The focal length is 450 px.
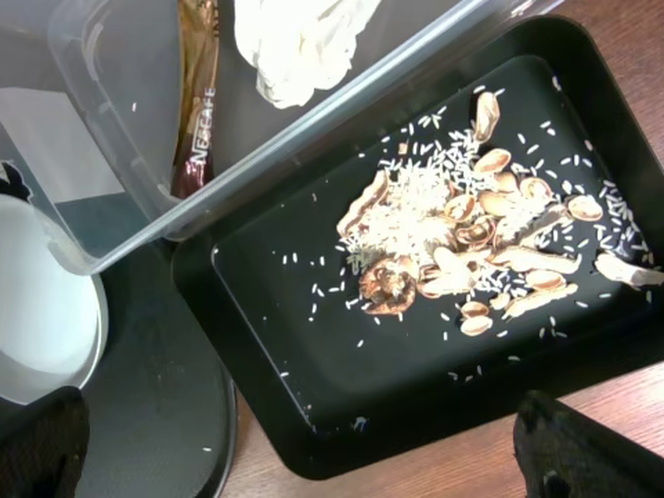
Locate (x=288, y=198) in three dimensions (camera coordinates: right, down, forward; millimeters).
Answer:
(-31, -35, 310)

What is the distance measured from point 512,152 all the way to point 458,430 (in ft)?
0.565

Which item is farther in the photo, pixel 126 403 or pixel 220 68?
pixel 126 403

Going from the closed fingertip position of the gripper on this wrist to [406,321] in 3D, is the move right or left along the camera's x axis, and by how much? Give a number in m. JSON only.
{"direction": "right", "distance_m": 0.057}

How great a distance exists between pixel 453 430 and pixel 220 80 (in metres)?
0.268

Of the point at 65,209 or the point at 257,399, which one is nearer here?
the point at 65,209

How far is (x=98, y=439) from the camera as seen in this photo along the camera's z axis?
0.392m

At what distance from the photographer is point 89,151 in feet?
0.969

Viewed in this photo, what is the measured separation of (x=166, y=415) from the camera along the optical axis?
0.370m

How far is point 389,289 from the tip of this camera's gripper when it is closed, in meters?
0.204

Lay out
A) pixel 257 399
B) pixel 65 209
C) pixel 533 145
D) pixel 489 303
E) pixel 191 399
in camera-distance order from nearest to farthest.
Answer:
1. pixel 65 209
2. pixel 533 145
3. pixel 489 303
4. pixel 257 399
5. pixel 191 399

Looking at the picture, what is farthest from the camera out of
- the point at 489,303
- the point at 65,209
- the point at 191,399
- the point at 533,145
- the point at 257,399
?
the point at 191,399

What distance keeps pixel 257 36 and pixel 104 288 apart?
23.8 centimetres

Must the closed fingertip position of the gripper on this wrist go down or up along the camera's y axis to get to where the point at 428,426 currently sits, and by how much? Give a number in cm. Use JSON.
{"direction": "down", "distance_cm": 8.2}

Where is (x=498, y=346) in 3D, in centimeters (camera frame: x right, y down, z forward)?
(10.7, 6.3, 29.8)

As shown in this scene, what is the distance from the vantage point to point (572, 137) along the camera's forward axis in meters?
0.265

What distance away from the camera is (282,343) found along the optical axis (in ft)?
1.091

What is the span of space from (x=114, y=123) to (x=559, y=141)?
0.299 m

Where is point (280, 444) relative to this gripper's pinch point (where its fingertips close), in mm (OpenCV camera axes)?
(-30, 103, 219)

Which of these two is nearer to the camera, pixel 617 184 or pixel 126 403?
pixel 617 184

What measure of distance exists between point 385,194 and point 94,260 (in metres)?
0.179

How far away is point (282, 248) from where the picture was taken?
1.043 ft

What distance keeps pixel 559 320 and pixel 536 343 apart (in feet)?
0.067

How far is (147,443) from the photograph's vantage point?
0.380 meters

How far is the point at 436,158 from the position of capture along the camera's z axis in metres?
0.282

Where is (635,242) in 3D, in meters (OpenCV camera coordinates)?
(0.173, -0.004, 0.268)

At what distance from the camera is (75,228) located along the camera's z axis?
0.245 m
